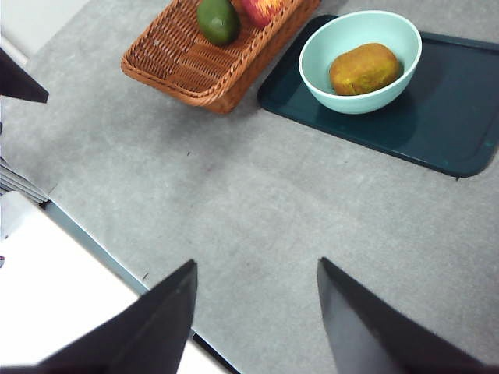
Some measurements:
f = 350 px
am i left of the brownish-green oval kiwi-looking fruit near [364, 69]
True or false? true
How far is the brownish-green oval kiwi-looking fruit near [364, 69] displaced vertically from the end effector's aim, in the end effector frame (centimeters)? Digits only. Positive means down. -5.3
what in-plane offset gets the end effector aligned with the green fruit near [219, 20] in the wrist cam view
Give it in centimeters. Digits only. Use signs: + is left and down. +4.9, -10.8
Please estimate how far the brownish-green oval kiwi-looking fruit near [364, 69] lies ahead of the gripper tips along its pointing axis. Give it in centimeters. Digits only. 27.6
